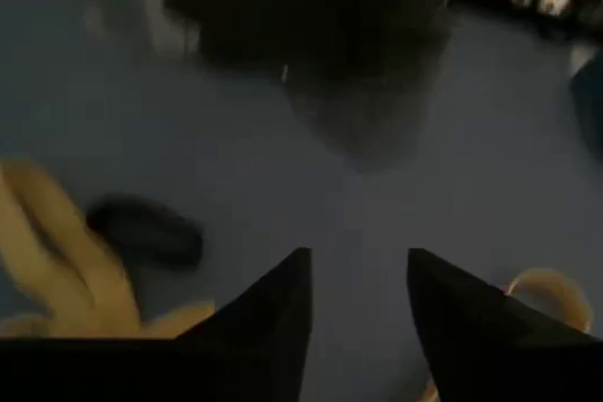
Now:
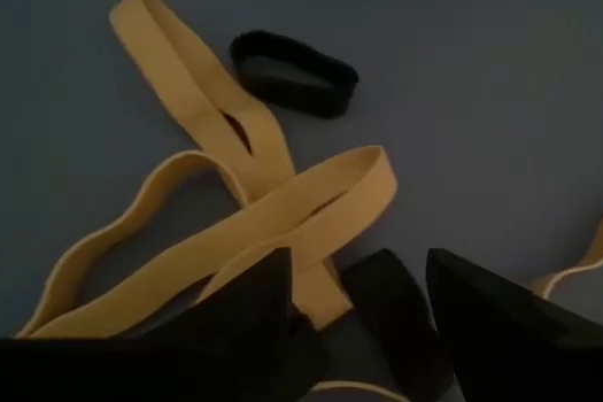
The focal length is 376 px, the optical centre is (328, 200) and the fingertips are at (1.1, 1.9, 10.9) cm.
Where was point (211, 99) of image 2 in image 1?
[64, 257]
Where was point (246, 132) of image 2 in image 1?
[90, 288]
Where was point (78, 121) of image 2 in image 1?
out of view
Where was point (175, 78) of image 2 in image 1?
[23, 244]
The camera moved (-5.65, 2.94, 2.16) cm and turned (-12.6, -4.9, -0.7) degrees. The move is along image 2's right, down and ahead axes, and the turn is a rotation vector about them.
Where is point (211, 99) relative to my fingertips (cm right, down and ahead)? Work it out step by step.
Same point in image 1: (64, 257)
Lens distortion: small
Without the rotation = (64, 257) rotated by (12.6, 4.9, 0.7) degrees = (111, 170)
Shift in x = 111 − 211 = -100 px
Pixels from centre = 111 − 328 = -217 px
Depth = (focal length × move right − pixels from centre × move ahead) / shift = (376 × (-5.65) − (-217) × 2.16) / (-100) = (-2124.4 − (-468.72)) / (-100) = -1655.68 / (-100) = 16.6 cm
Right of the camera = (x − centre x) × depth / focal length = (211 − 328) × 16.6 / 376 = -5.2 cm
Down from the camera = (y − centre y) × depth / focal length = (99 − 200) × 16.6 / 376 = -4.5 cm
Offset = (right, down, depth) − fingertips = (-5.2, -4.5, 16.6) − (1.1, 1.9, 10.9) = (-6.3, -6.4, 5.7) cm
Would closing now pinch that exact spot? no
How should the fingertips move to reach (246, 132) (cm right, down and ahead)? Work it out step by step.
Same point in image 1: (90, 288)
Lens distortion: small
Without the rotation = (90, 288) rotated by (12.6, 4.9, 0.7) degrees = (138, 199)
Shift in x = 138 − 246 = -108 px
Pixels from centre = 138 − 328 = -190 px
Depth = (focal length × move right − pixels from centre × move ahead) / shift = (376 × (-5.65) − (-190) × 2.16) / (-108) = (-2124.4 − (-410.4)) / (-108) = -1714 / (-108) = 15.9 cm
Right of the camera = (x − centre x) × depth / focal length = (246 − 328) × 15.9 / 376 = -3.5 cm
Down from the camera = (y − centre y) × depth / focal length = (132 − 200) × 15.9 / 376 = -2.9 cm
Offset = (right, down, depth) − fingertips = (-3.5, -2.9, 15.9) − (1.1, 1.9, 10.9) = (-4.6, -4.8, 5.0) cm
Would closing now pinch that exact spot? no
